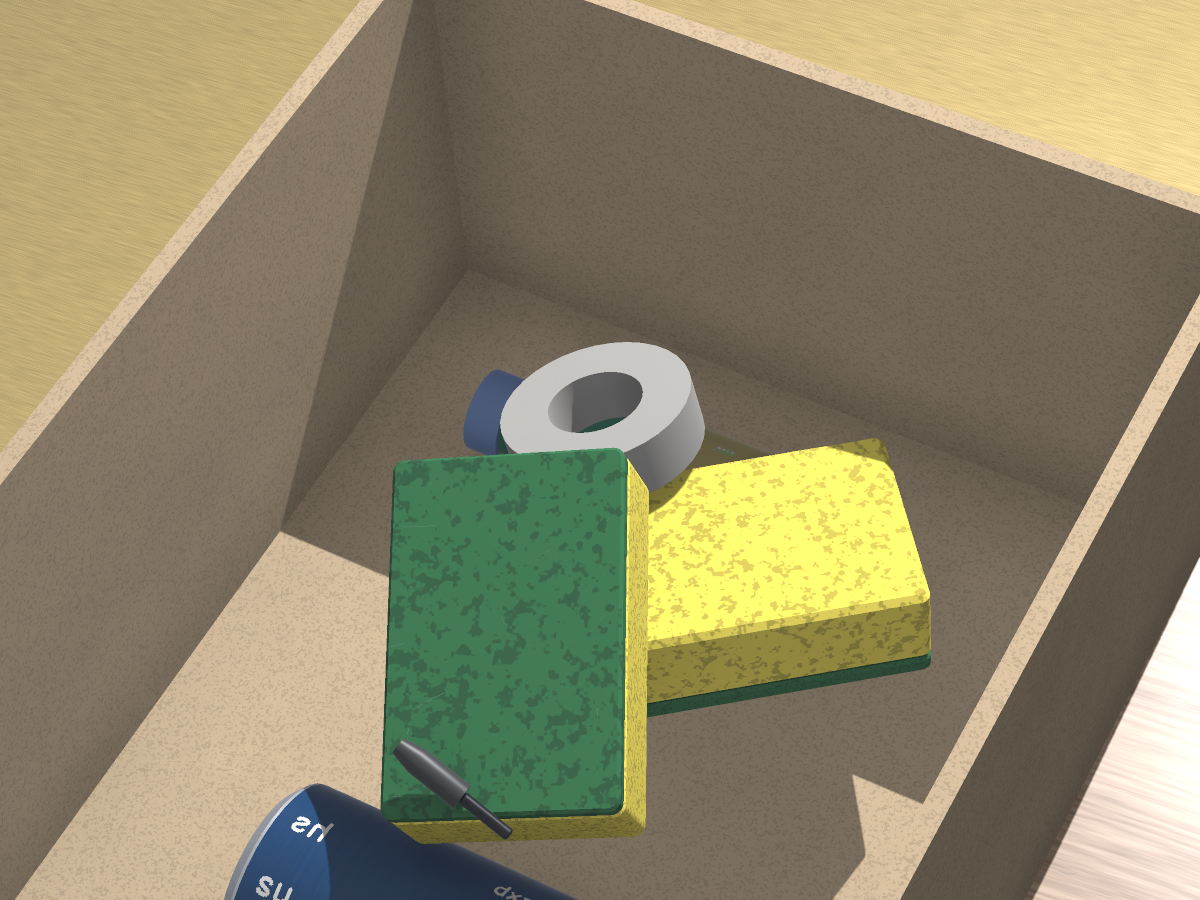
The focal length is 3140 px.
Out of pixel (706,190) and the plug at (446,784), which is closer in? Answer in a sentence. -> In the comparison between pixel (706,190) and the plug at (446,784), the closer to the camera is the plug at (446,784).
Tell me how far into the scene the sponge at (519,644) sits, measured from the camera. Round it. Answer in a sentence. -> The distance between the lens and the sponge at (519,644) is 0.94 meters.
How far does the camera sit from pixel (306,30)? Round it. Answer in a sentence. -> Measured from the camera, pixel (306,30) is 2.30 meters away.
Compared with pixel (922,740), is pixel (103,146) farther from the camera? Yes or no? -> Yes
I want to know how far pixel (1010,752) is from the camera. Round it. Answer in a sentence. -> The camera sees pixel (1010,752) at a depth of 0.89 meters.
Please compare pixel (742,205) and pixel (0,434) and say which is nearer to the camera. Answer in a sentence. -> Between pixel (742,205) and pixel (0,434), the one closer to the camera is pixel (742,205).
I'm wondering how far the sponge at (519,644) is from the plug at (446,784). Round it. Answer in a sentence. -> Measured in 3D, the distance from the plug at (446,784) to the sponge at (519,644) is 0.05 meters.
